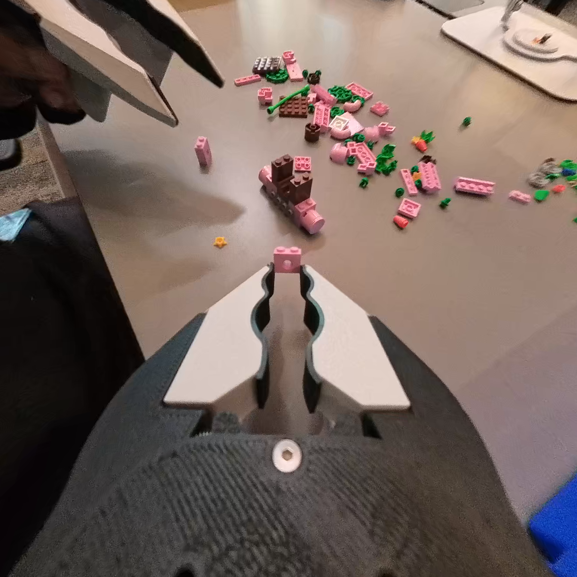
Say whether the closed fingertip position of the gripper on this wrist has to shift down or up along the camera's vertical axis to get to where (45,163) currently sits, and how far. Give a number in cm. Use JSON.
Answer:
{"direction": "up", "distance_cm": 60.7}

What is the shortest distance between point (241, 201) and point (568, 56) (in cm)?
50.6

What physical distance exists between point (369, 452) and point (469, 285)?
192mm

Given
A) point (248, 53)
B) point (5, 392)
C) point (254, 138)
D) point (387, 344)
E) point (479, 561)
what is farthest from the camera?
point (248, 53)

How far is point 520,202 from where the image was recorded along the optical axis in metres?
0.230

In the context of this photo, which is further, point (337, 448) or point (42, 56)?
point (42, 56)

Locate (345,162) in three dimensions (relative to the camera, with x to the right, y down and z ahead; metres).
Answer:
(0.057, -0.127, 0.244)

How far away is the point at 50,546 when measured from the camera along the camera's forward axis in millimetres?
42

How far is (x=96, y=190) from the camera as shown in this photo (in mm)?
216

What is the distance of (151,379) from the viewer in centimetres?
6.9

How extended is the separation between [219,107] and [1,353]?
28.9 cm

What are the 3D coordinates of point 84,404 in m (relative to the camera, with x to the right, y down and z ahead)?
(-0.119, 0.068, 0.142)

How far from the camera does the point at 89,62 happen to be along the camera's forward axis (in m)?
0.127

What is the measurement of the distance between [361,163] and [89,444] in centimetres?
27.3

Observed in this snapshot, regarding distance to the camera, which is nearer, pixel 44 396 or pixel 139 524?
pixel 139 524

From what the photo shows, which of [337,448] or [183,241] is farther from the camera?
[183,241]

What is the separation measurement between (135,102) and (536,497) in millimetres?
320

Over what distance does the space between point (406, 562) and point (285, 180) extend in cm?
20.7

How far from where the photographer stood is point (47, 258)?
0.606 feet

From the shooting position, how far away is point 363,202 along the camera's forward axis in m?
0.223

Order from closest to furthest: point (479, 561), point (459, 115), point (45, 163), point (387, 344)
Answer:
1. point (479, 561)
2. point (387, 344)
3. point (459, 115)
4. point (45, 163)

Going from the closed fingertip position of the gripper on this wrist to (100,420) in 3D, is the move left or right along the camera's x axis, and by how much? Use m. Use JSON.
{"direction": "left", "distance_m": 0.046}

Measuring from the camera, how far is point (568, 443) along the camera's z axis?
148 mm

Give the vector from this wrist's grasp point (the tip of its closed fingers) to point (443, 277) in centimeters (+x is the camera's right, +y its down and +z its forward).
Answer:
(12.4, 0.5, 4.1)

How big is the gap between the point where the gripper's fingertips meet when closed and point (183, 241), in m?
0.100

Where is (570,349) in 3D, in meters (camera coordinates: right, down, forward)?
(0.201, 0.044, 0.172)

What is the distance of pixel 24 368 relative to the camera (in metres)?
0.125
